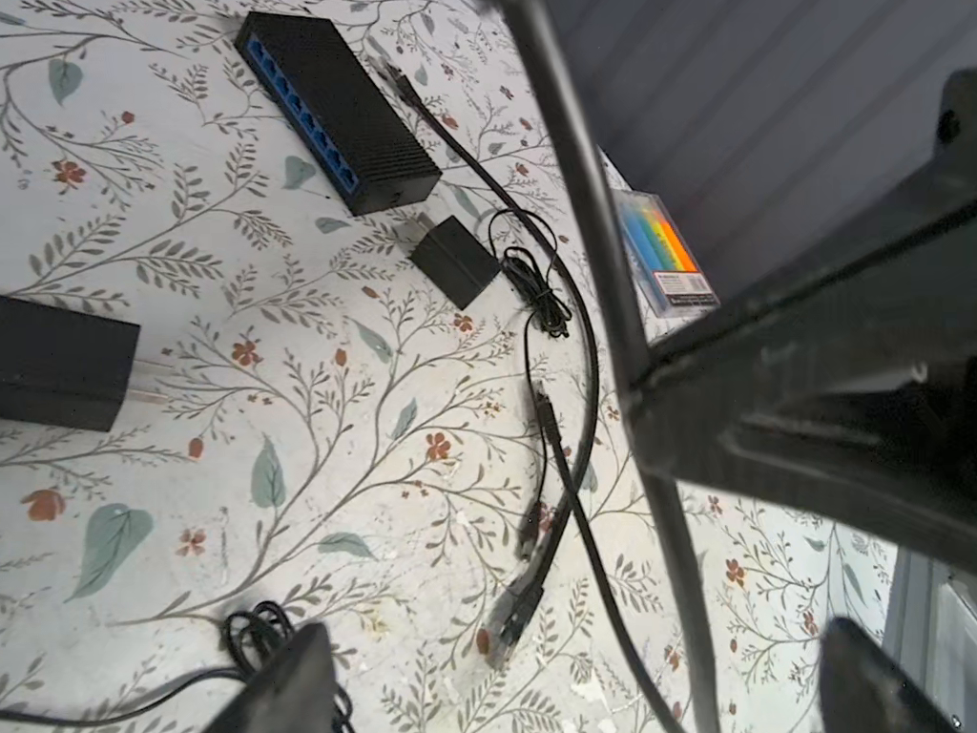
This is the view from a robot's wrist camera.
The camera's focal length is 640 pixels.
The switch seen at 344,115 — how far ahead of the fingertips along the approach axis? ~363 mm
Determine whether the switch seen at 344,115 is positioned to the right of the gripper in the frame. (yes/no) no
